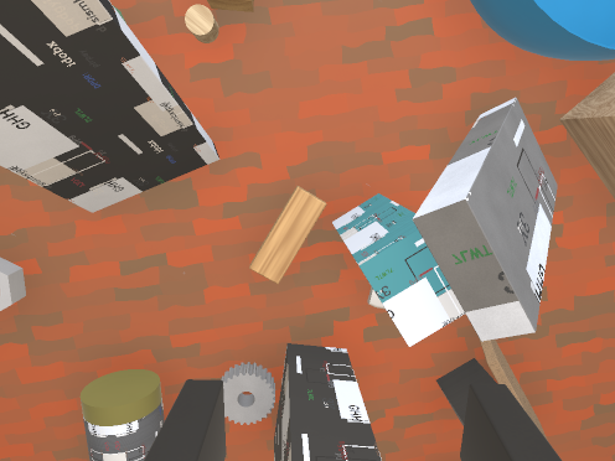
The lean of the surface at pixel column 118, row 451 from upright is 85 deg.
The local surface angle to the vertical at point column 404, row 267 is 90 deg.
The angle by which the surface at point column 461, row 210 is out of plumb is 54 deg.
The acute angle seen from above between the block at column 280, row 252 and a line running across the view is 59 deg.
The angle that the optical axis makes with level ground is 79 deg.
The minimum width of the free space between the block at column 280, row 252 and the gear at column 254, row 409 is 0.08 m.
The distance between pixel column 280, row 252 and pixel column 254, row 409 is 0.13 m.
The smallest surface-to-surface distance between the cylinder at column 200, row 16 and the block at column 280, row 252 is 0.12 m.
